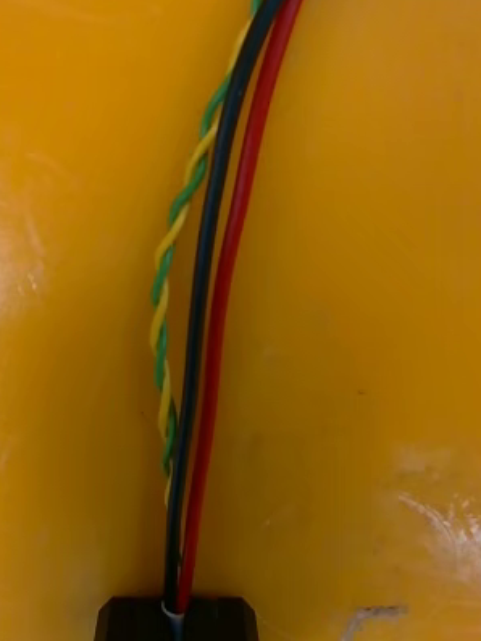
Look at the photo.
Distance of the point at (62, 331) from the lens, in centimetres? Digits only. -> 7.9
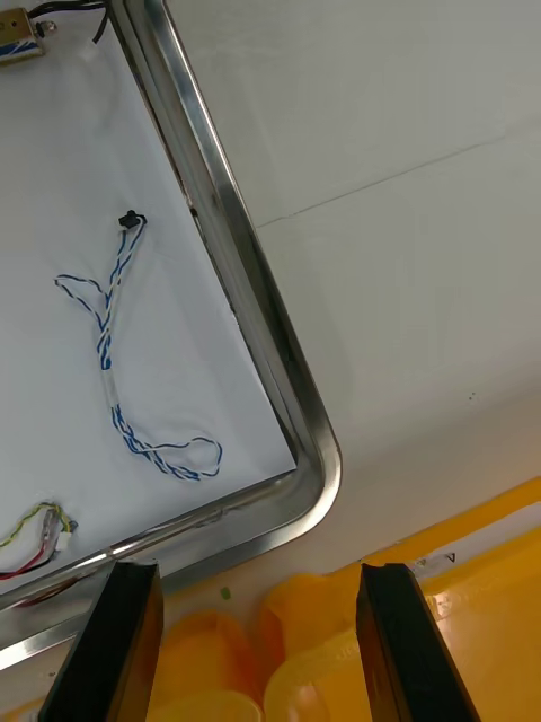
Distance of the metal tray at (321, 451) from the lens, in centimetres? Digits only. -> 23.1
